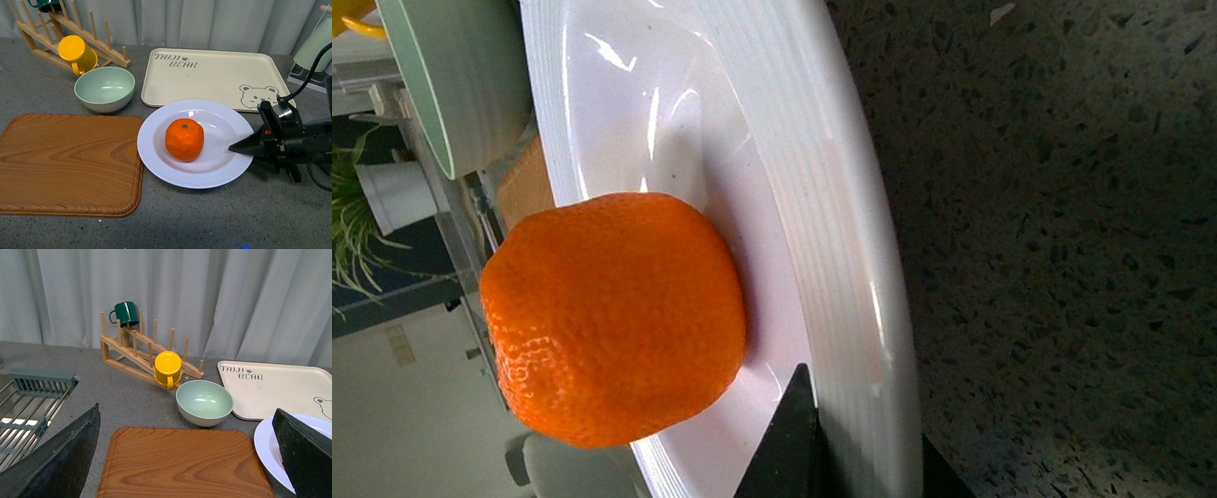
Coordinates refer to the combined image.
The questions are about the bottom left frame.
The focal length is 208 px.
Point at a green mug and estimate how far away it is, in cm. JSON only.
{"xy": [125, 312], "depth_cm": 67.8}
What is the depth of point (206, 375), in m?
0.685
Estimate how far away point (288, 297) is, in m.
0.646
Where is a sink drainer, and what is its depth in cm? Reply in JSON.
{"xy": [31, 399], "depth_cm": 62.7}
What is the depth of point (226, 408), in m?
0.500
